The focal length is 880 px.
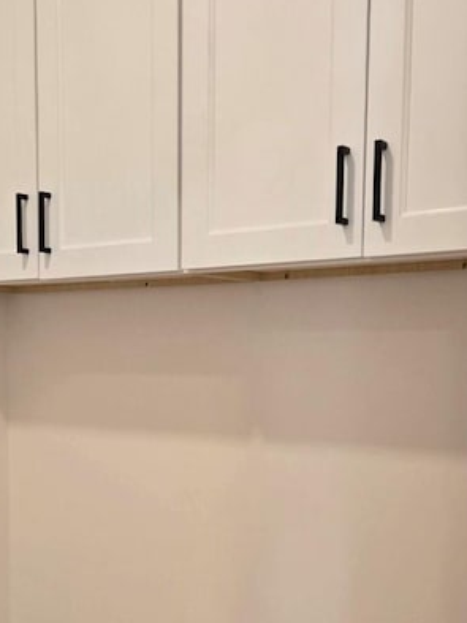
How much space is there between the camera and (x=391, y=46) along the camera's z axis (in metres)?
1.57

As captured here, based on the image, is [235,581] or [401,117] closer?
[401,117]

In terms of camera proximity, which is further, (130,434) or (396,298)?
(130,434)

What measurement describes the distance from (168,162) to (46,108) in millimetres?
373

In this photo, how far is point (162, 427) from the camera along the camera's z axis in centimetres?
215

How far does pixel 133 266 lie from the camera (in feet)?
6.06

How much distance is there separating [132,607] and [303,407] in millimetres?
720

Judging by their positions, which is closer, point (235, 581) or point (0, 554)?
point (235, 581)

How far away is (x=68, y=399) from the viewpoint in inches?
91.3

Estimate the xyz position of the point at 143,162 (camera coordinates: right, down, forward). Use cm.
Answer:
(-19, -31, 185)

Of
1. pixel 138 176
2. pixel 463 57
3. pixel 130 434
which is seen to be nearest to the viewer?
pixel 463 57

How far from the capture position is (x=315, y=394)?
1.94 m

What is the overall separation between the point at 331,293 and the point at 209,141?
0.43m

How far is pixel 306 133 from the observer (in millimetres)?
1651

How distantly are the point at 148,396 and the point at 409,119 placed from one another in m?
0.97

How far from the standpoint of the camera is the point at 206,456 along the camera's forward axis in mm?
2075

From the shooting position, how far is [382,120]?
157 cm

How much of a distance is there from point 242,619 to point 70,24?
4.57 feet

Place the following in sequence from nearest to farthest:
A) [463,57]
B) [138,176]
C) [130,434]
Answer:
[463,57] < [138,176] < [130,434]

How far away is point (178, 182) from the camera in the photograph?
1.80 metres

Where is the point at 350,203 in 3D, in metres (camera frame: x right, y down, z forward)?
(0.20, -0.19, 1.59)

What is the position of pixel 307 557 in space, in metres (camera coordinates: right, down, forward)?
(0.17, 0.55, 1.92)

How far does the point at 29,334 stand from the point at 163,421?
0.51m
